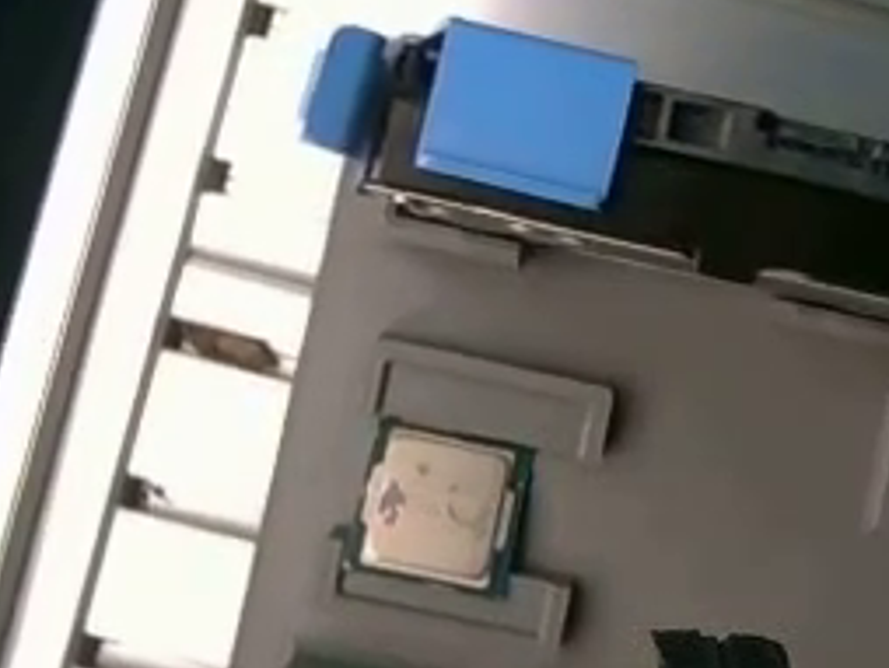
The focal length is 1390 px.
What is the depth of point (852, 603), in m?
0.335
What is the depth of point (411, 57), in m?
0.194
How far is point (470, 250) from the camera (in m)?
0.332
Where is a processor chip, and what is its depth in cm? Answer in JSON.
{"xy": [439, 515], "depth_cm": 32.2}
